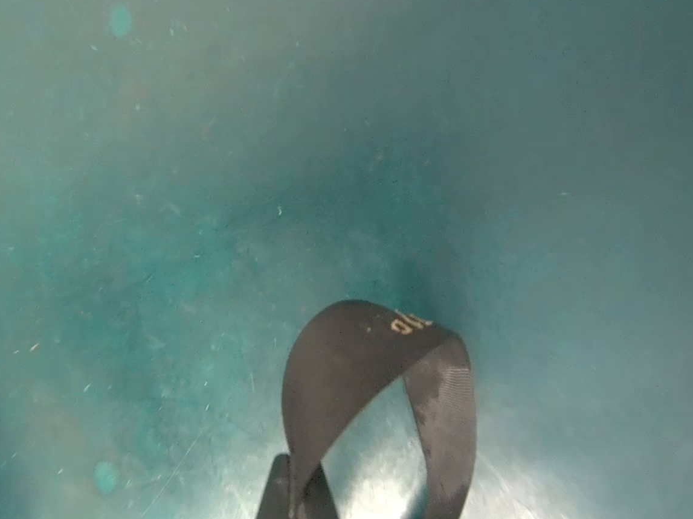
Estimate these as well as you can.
Find the depth of the point at x=107, y=515.
About 19.5 cm.
I'm wondering how far the point at x=162, y=302 is from the point at x=150, y=454.
About 7.2 cm.
I'd like the distance from the camera to the point at x=150, y=454.
About 19.4 cm.
What's the length of the vector from the point at x=107, y=515 to the point at x=312, y=312?
About 14.5 cm.
